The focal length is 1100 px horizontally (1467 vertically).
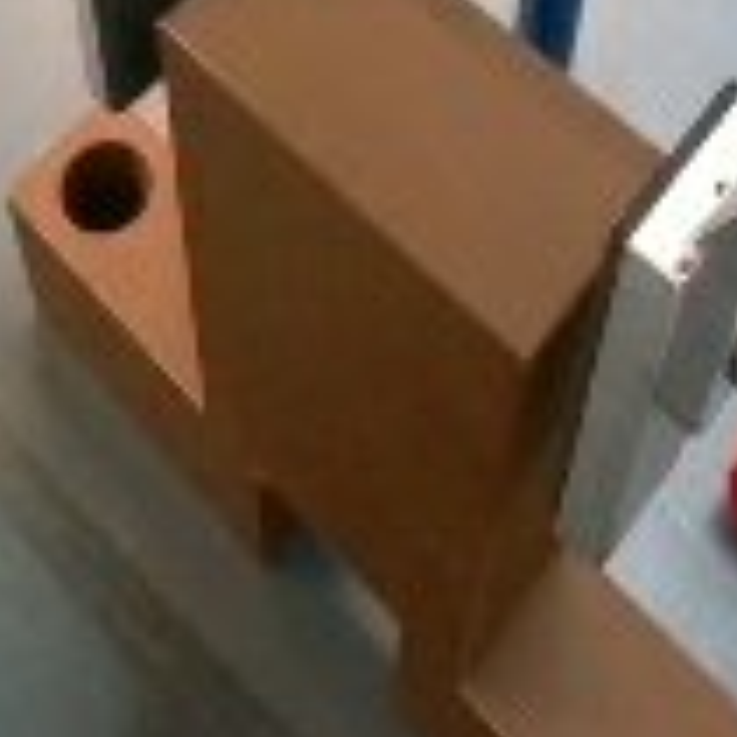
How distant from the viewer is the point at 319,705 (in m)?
0.209

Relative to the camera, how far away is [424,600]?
6.74 inches

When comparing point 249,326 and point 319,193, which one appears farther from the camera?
point 249,326

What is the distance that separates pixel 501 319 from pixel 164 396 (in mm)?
102

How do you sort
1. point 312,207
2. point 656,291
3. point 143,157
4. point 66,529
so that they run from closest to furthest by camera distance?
point 656,291
point 312,207
point 66,529
point 143,157

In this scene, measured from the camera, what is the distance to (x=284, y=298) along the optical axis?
15.6cm

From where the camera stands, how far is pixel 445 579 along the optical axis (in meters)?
0.162

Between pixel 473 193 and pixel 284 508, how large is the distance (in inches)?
3.64

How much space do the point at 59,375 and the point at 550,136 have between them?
13.9 cm

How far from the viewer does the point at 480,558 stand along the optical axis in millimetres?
152

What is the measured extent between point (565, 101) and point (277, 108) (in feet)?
0.116

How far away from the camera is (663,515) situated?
22.8cm

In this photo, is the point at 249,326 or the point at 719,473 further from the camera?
the point at 719,473

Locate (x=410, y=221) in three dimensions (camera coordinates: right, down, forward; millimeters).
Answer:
(5, -13, 130)

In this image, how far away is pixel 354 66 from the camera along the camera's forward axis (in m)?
0.140

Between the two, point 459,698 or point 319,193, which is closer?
point 319,193

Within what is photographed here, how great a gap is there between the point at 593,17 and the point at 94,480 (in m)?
0.156

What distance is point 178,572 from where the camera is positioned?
22.0 cm

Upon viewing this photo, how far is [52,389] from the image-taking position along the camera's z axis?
0.781 feet

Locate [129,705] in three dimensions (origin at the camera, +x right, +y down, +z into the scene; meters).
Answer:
(-0.042, 0.045, 0.189)

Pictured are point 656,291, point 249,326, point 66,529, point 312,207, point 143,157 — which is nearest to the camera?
point 656,291

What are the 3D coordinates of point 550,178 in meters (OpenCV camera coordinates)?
(0.021, -0.017, 0.133)

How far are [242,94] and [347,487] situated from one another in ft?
0.172
